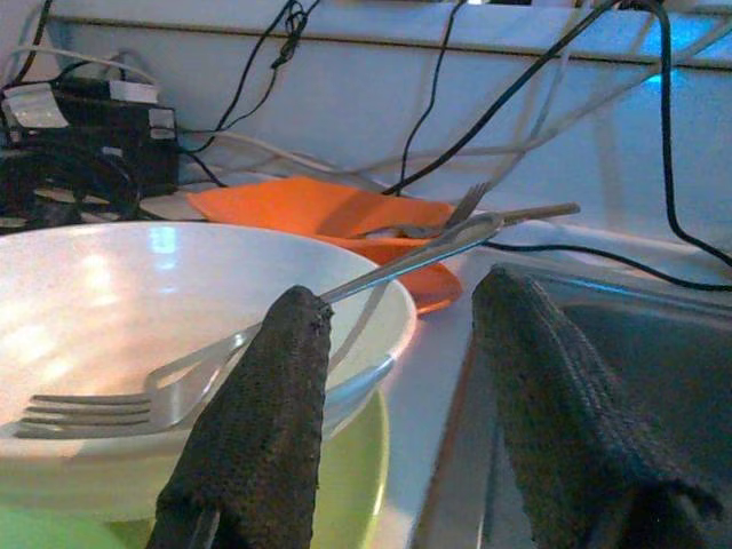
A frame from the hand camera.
i need the depth for the white bowl at x=104, y=287
Tell me briefly.
=> Maybe 19.0cm.
What's the camera-distance offset of pixel x=127, y=79 beyond pixel x=20, y=347? Answer in a sentence.
=> I'd say 42.2cm.
camera to pixel x=178, y=292 distance pls
Tell me briefly.
=> About 20.4cm.
camera to pixel x=437, y=247 distance pls
Tell me briefly.
=> Around 18.5cm.
Figure out whether pixel x=533, y=304 or pixel x=309, y=149 is nearer the camera. Tell me briefly.
=> Looks like pixel x=533, y=304.
Tell me the distance from the viewpoint to pixel x=49, y=73. Tell me briefly.
=> Maybe 56.4cm.
Please estimate how far the white bowl at x=104, y=287 lies from pixel x=309, y=149. Tell me briefly.
=> Somewhere around 39.0cm.
